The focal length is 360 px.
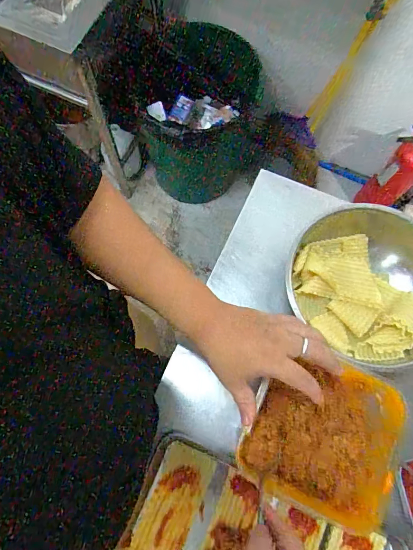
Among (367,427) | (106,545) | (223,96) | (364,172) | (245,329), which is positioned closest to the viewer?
(106,545)

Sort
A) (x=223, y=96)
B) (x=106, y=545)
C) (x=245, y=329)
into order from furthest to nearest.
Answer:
(x=223, y=96) → (x=245, y=329) → (x=106, y=545)

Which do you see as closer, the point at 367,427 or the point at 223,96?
the point at 367,427

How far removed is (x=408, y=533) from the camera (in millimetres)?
523

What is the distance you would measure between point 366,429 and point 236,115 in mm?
988

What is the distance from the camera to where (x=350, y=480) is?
0.450 meters

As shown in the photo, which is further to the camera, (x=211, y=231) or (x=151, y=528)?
(x=211, y=231)

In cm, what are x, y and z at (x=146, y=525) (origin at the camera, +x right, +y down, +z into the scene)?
(-9.3, 39.2, 56.4)

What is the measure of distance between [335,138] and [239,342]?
109.5 cm

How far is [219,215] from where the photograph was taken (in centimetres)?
141.1

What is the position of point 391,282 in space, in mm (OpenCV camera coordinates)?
(314, 13, 622)

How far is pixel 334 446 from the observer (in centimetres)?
47.1

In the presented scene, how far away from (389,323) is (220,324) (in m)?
0.320

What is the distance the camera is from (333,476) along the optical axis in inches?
17.82

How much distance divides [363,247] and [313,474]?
370 mm

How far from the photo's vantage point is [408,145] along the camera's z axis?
44.55 inches

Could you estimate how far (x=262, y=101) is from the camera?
3.830ft

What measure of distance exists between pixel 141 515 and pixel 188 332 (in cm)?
35.2

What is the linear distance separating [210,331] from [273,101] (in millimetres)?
1002

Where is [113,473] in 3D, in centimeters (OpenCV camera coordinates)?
(-9.4, 20.2, 36.4)

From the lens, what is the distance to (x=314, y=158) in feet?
4.448

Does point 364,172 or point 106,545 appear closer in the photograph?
point 106,545

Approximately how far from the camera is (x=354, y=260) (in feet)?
2.086
